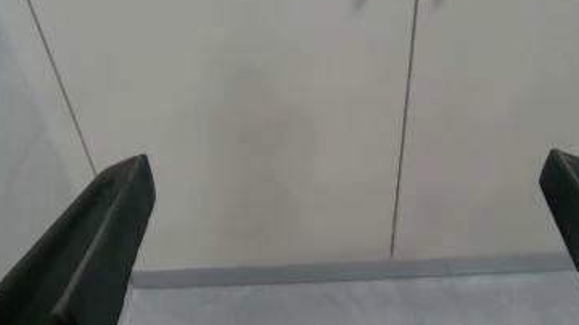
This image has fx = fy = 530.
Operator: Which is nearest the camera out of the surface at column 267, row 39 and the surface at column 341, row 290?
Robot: surface at column 267, row 39
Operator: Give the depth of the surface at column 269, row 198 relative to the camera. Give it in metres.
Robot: 0.722
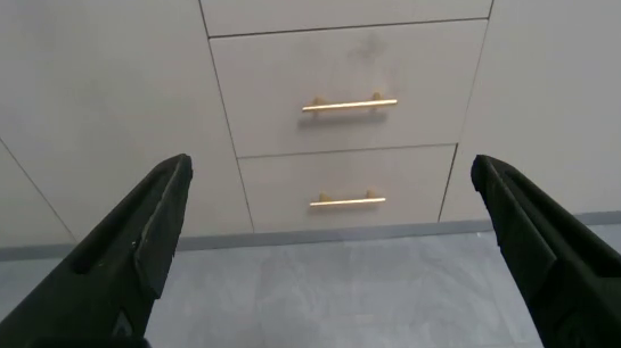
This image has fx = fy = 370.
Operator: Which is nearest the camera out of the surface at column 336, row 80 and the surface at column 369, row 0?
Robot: surface at column 369, row 0
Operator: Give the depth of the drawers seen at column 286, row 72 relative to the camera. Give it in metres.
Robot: 0.581
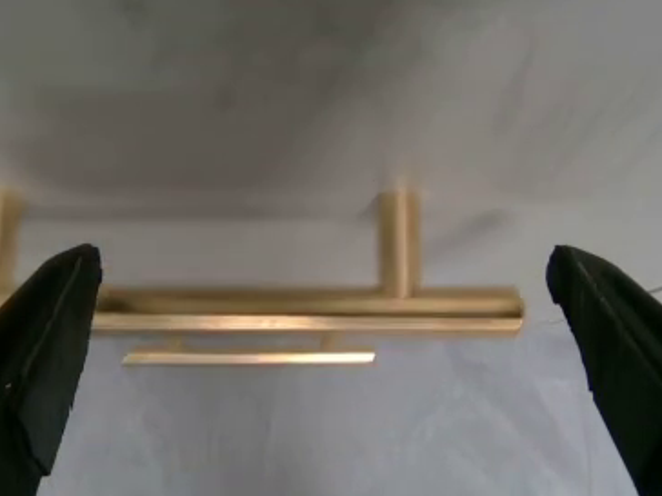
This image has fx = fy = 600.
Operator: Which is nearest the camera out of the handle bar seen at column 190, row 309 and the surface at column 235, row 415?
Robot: handle bar seen at column 190, row 309
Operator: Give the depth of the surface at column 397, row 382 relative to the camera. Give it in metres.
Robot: 0.540
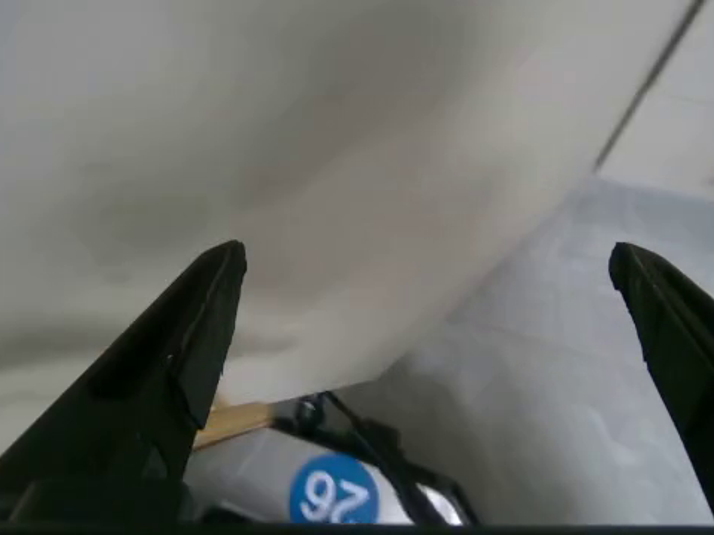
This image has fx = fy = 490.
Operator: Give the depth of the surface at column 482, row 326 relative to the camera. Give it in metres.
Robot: 0.735
